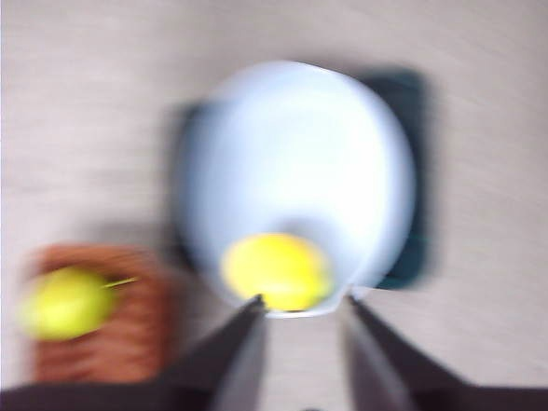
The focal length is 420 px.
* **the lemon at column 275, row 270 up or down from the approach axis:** down
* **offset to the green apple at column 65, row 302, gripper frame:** 9.2 inches to the left; 5.8 inches down; 9.8 inches forward
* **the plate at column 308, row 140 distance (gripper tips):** 9.6 inches
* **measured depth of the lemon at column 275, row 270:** 11.7 inches
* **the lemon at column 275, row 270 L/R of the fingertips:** left
